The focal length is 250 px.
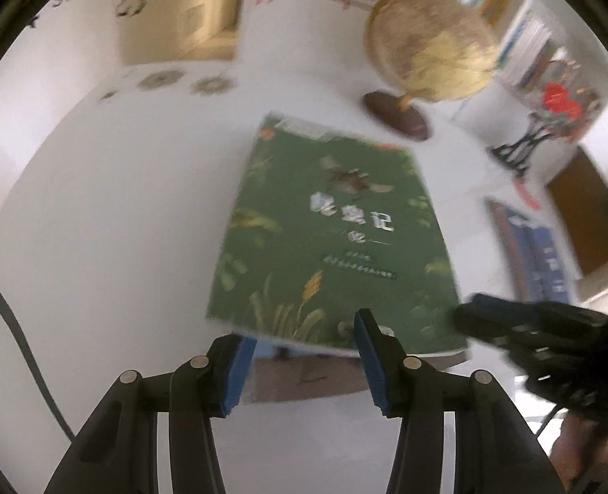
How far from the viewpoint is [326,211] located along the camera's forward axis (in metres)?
0.168

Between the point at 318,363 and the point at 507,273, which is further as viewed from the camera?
the point at 507,273

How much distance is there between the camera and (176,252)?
0.609ft

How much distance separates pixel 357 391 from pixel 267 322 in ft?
0.248

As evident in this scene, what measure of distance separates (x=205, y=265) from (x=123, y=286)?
7.4 centimetres

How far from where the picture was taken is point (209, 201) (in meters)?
0.215

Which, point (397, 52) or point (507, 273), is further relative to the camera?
point (507, 273)

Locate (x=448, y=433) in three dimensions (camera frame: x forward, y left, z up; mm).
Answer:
(154, -135, -174)

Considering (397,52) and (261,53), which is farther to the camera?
(261,53)

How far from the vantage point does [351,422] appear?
15.1cm

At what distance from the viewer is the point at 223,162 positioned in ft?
0.793

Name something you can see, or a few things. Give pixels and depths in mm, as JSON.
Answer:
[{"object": "desk", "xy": [104, 222], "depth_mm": 180}]

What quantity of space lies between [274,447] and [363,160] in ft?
0.816

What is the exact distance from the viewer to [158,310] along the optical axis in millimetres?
161

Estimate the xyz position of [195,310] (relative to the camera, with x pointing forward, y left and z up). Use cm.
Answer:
(16.9, 8.0, -4.7)

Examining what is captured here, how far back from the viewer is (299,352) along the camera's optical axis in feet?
0.446

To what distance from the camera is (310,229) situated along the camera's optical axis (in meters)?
0.157

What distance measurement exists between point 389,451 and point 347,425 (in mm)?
49
